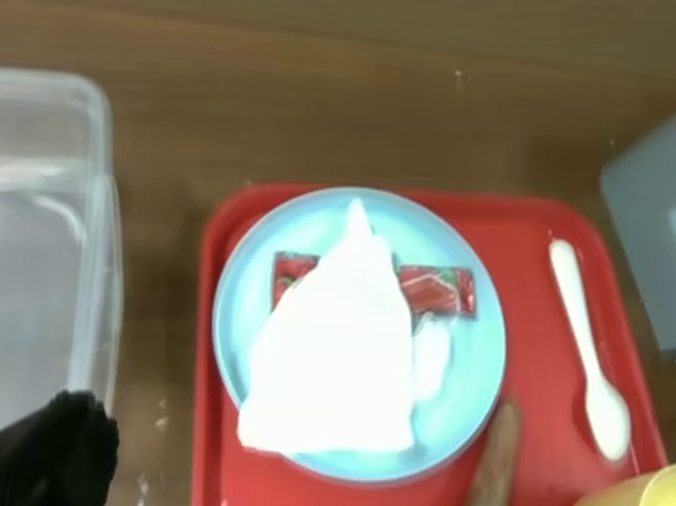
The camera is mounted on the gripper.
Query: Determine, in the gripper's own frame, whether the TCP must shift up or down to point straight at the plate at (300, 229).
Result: Down.
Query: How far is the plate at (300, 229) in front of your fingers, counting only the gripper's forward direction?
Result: 11 inches.
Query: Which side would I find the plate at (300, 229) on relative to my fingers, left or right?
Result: Left.
